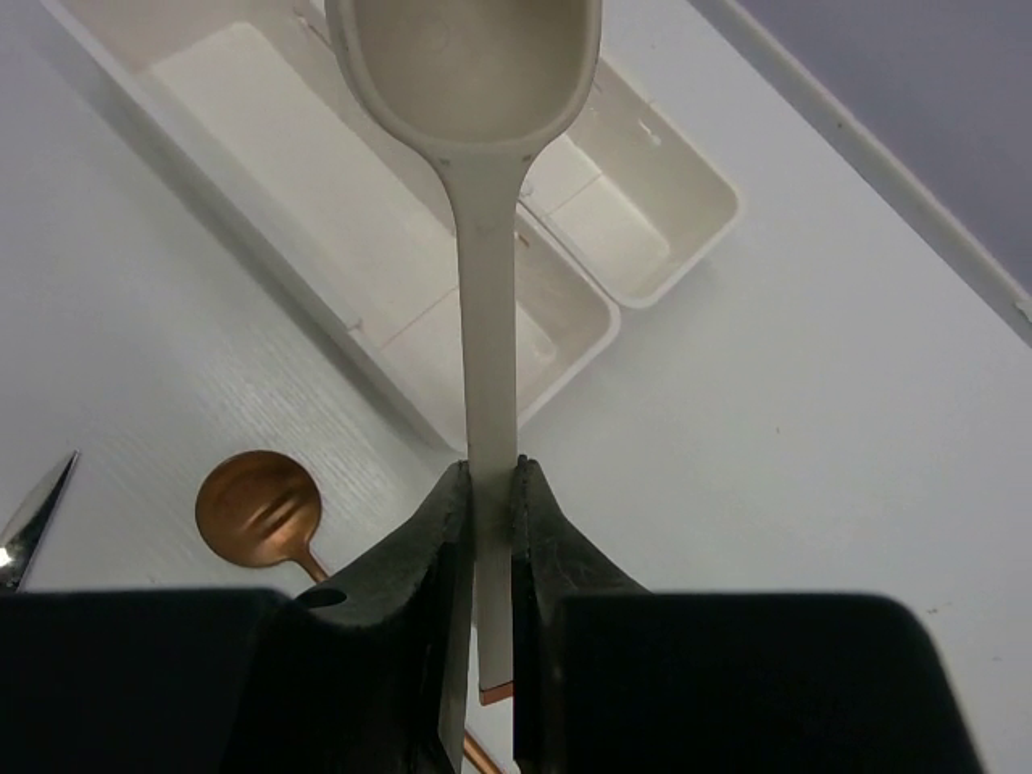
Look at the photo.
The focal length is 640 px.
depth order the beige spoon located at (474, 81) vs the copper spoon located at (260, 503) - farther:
The copper spoon
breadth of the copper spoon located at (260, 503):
4.9 cm
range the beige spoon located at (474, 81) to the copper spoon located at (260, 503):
20.6 cm
